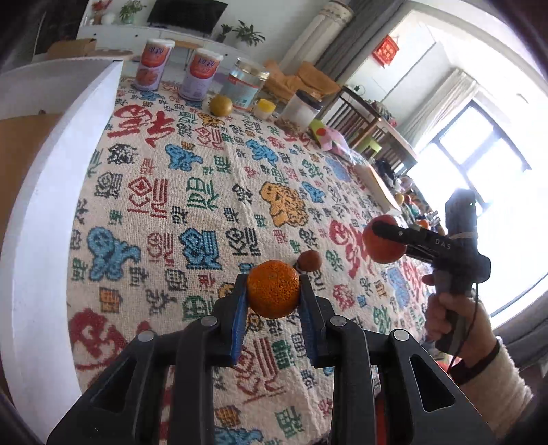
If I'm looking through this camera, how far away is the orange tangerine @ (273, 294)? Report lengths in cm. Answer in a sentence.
The estimated depth of the orange tangerine @ (273, 294) from the camera is 10.8 centimeters.
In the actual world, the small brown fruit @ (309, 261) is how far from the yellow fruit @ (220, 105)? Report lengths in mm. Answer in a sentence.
The 3D distance between the small brown fruit @ (309, 261) and the yellow fruit @ (220, 105) comes to 360 millimeters.
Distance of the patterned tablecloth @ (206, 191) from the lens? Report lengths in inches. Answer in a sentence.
The range from the camera to the patterned tablecloth @ (206, 191) is 10.9 inches.
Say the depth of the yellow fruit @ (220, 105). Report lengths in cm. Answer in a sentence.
Seen from the camera, the yellow fruit @ (220, 105) lies at a depth of 38.7 centimeters.
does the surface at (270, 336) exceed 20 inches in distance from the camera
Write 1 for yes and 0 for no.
0
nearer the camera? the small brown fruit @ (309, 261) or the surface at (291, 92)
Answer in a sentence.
Of the small brown fruit @ (309, 261) and the surface at (291, 92), the shallower in depth is the small brown fruit @ (309, 261).
